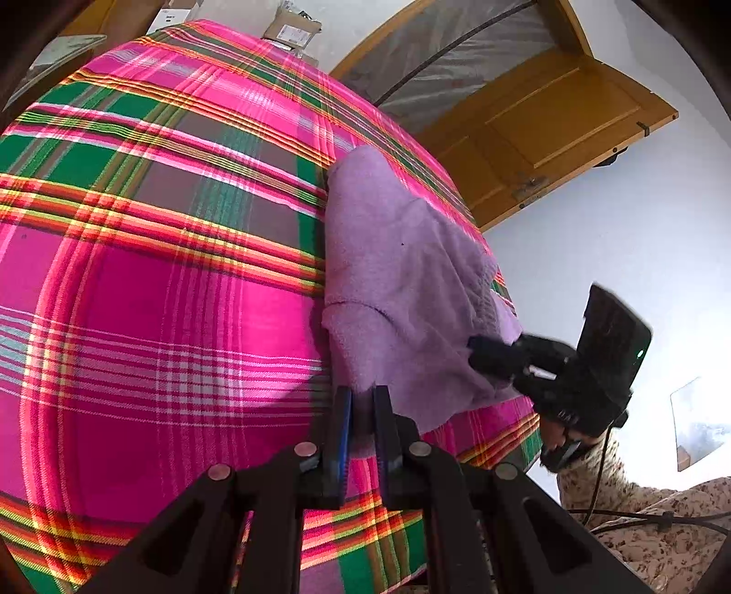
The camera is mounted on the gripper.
Please report the distance between the lens and point (317, 283).
(1) 77mm
(2) 167mm
(2) 167mm

camera to the wooden door near (548, 114) longer than camera to the lilac fleece garment near (402, 283)?
(1) Yes
(2) No
(1) Yes

From this vantage point, how far off is point (299, 242)?
(1) 170mm
(2) 112mm
(1) 170mm

How far does the camera sit from point (330, 156)?
(1) 452mm
(2) 252mm
(2) 252mm

the depth at point (539, 206)?
(1) 1179mm
(2) 544mm
(3) 2554mm
(1) 1179mm

How far apart, point to point, are the wooden door near (548, 114) and the lilac fleece garment near (402, 283)?
(1) 953mm
(2) 1548mm
(2) 1548mm

